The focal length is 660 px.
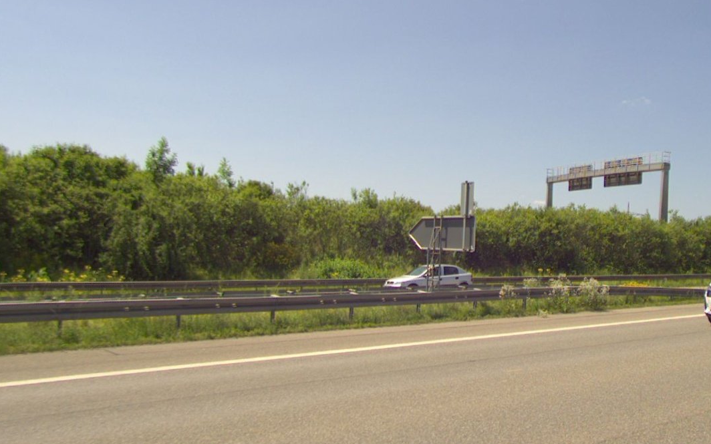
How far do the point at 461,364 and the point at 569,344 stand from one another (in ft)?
10.2

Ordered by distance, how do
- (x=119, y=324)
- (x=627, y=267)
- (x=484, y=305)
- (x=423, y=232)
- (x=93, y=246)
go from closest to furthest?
(x=119, y=324), (x=484, y=305), (x=423, y=232), (x=93, y=246), (x=627, y=267)

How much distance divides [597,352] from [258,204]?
26.3m

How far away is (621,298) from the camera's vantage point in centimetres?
2143

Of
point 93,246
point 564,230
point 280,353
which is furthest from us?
point 564,230

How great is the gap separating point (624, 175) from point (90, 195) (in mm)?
50974

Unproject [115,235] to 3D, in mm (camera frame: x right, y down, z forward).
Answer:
(-10367, 618, 30347)

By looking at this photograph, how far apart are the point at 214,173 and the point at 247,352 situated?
1052 inches

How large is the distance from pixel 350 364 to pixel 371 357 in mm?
701

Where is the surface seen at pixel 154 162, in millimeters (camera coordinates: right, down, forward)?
(-10309, -2927, 36014)

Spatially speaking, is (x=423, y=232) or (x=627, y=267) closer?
(x=423, y=232)

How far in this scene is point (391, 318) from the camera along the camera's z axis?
603 inches

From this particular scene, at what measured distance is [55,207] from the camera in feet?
98.5

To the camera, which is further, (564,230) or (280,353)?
(564,230)

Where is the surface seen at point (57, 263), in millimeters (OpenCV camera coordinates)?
(-13144, 1821, 31168)

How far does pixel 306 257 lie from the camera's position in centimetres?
3646

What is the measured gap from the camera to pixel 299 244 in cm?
3538

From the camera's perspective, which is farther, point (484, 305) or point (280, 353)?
point (484, 305)

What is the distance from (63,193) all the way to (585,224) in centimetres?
3176

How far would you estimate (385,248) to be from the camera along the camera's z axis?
131 ft

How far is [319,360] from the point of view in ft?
32.1

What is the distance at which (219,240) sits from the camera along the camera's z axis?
33.9 meters

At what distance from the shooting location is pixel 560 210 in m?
42.9
